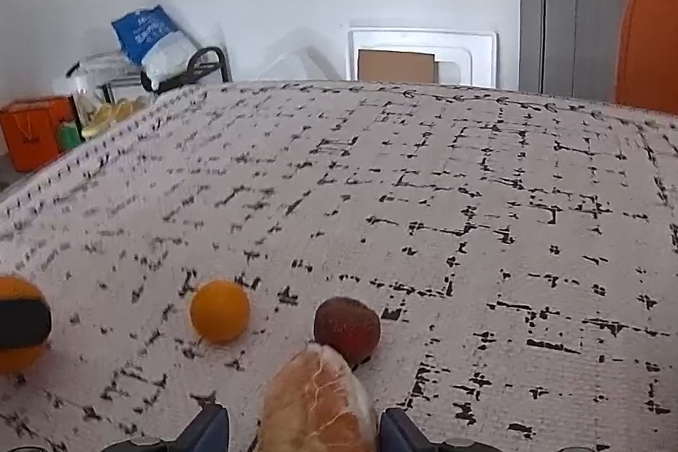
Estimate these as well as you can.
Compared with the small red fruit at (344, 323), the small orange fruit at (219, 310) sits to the left in the photo.
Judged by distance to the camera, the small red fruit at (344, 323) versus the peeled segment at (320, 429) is farther.
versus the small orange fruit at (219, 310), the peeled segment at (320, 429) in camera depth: closer
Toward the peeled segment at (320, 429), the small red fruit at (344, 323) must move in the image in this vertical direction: down.
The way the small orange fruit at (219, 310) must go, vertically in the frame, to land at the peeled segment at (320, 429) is down.
